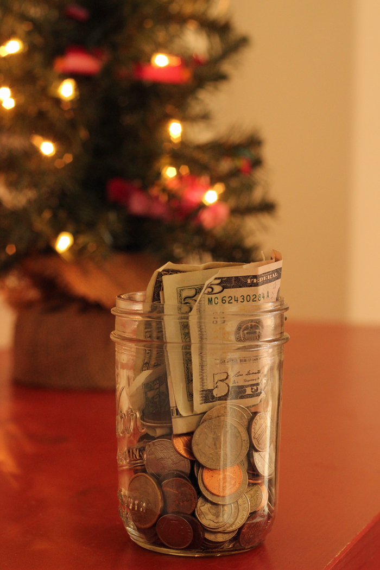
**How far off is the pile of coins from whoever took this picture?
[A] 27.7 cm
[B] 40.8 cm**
[B]

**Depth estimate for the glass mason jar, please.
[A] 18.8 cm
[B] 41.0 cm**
[B]

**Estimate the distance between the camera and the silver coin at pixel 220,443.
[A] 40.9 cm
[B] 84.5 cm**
[A]

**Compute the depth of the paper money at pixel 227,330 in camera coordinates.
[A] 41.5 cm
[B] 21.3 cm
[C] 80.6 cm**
[A]

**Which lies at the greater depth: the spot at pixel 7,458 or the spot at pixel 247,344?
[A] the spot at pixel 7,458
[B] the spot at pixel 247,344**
[A]

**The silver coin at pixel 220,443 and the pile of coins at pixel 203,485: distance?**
2.0 cm.

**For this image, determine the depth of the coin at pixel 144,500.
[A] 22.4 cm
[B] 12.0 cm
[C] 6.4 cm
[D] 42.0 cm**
[D]

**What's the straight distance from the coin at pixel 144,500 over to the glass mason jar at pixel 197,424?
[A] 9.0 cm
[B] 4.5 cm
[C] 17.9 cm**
[B]

